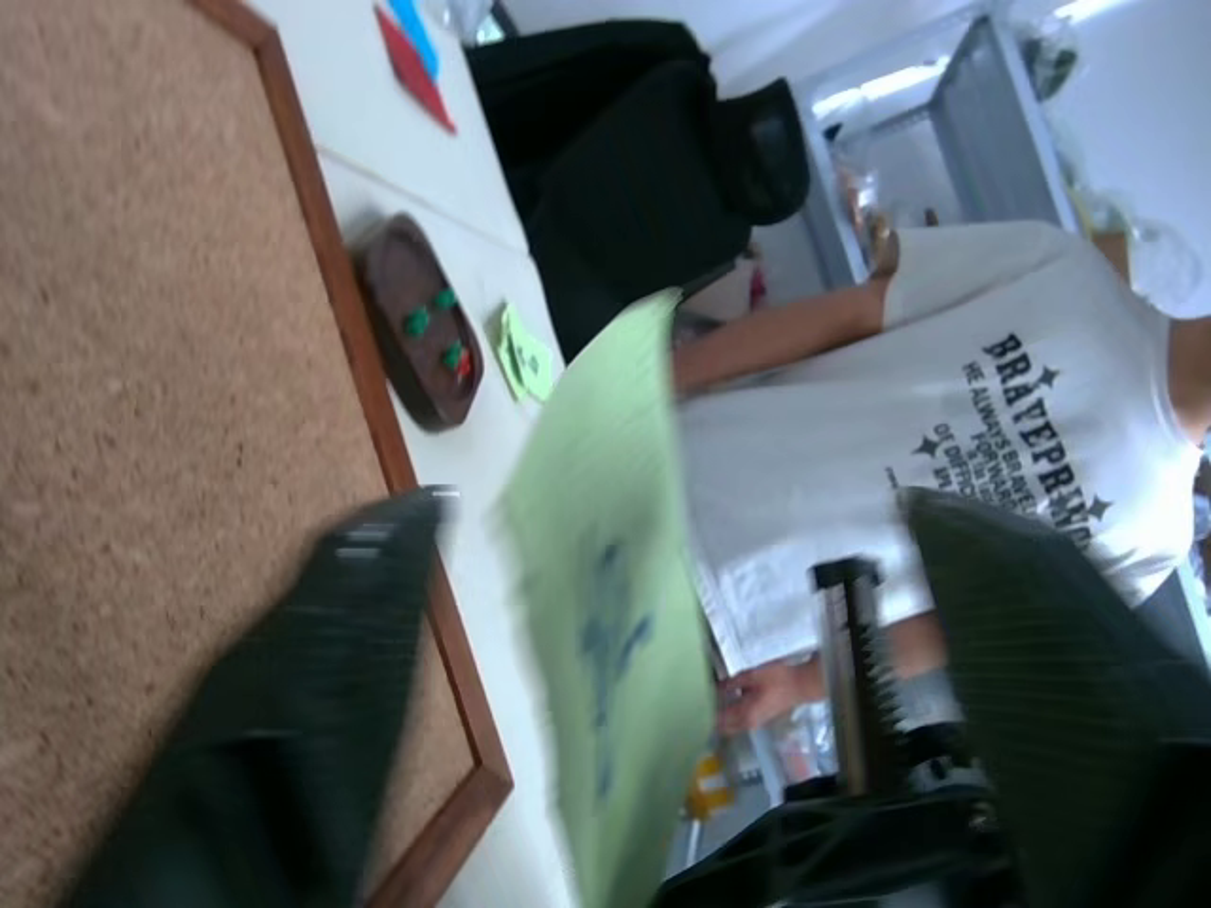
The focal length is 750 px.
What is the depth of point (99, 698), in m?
0.135
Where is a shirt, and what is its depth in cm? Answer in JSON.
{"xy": [1022, 436], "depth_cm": 81.1}
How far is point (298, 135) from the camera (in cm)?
26.9
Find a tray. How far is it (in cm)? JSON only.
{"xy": [388, 263], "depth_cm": 31.9}
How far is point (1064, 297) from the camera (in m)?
0.827
